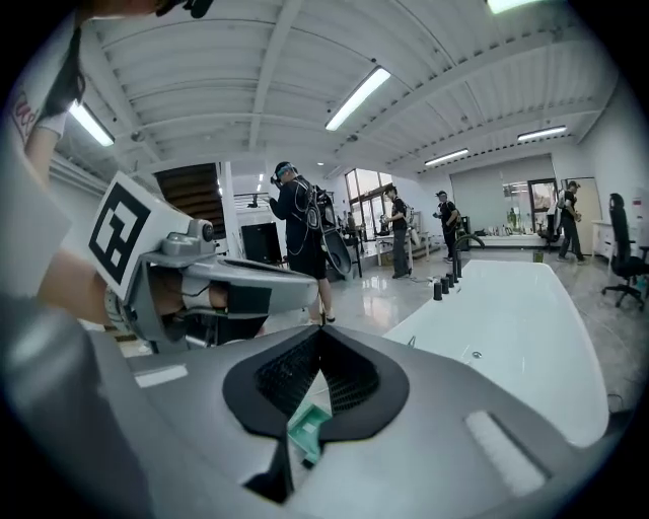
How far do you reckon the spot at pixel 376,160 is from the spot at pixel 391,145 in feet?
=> 2.5 ft
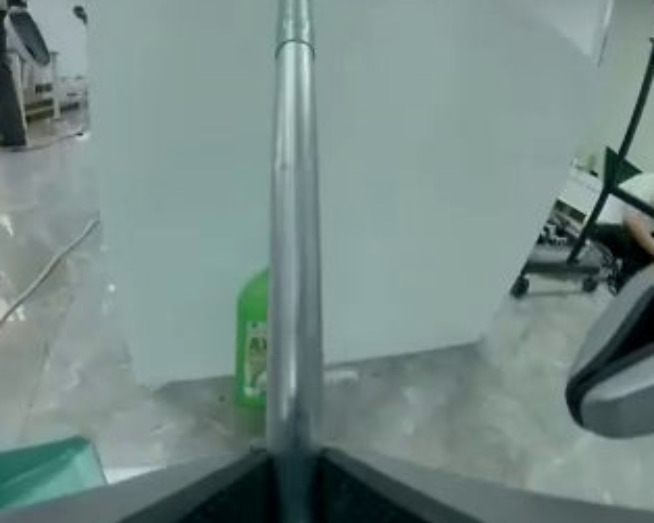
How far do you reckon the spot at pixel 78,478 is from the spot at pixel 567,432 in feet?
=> 2.5 ft
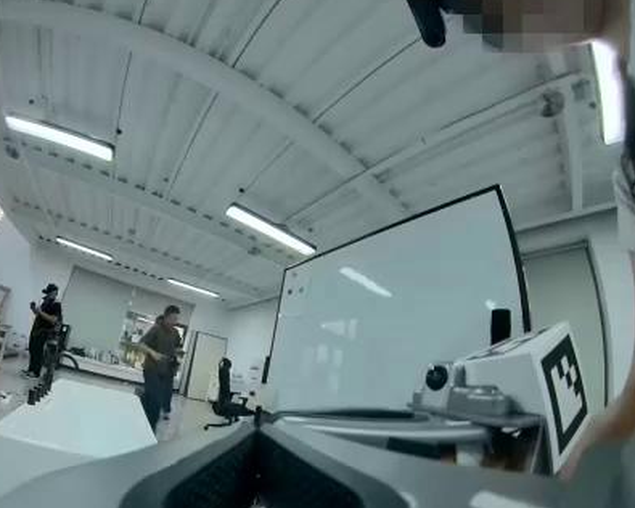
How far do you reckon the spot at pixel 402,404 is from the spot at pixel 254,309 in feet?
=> 15.3 ft
